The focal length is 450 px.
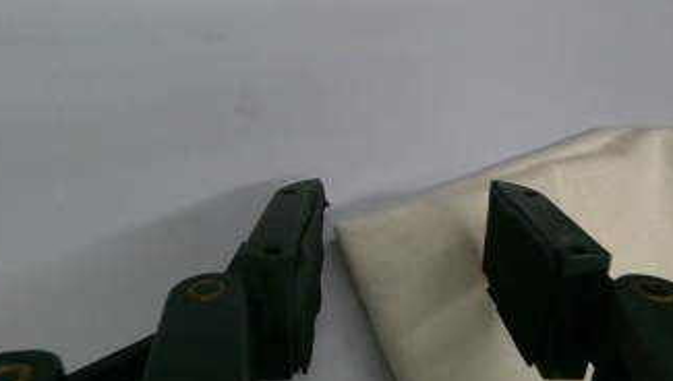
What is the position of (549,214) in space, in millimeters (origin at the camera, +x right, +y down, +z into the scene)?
(41, 5, 83)

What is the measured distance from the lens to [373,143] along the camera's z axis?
12.5 centimetres

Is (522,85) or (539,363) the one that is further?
(522,85)

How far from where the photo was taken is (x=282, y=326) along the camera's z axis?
71mm

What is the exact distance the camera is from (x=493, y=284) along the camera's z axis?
96mm

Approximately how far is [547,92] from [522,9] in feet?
0.114

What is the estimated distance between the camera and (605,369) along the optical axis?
0.210ft

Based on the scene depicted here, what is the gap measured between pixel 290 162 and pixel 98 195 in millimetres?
43

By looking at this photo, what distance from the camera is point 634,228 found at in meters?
0.151

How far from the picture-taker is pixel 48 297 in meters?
0.089

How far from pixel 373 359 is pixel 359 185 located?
44 millimetres

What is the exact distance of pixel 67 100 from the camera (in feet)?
0.337

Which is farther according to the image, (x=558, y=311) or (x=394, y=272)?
(x=394, y=272)

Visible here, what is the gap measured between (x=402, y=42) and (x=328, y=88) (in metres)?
0.032

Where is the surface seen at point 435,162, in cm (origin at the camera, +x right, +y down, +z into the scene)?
(2.9, -0.8, 13.0)

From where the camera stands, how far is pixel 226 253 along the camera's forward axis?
4.05 inches

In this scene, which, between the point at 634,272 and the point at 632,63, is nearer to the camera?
the point at 634,272

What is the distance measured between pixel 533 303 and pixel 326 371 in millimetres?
50

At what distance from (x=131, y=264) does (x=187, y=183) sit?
2.1 cm

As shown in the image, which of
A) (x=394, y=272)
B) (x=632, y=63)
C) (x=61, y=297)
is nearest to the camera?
(x=61, y=297)

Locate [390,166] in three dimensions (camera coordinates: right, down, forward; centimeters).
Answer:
(1.5, -0.7, 12.5)

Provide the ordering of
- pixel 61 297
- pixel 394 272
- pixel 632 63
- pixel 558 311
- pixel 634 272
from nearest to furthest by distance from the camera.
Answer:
pixel 558 311 < pixel 61 297 < pixel 394 272 < pixel 634 272 < pixel 632 63

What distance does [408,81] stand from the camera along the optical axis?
136mm
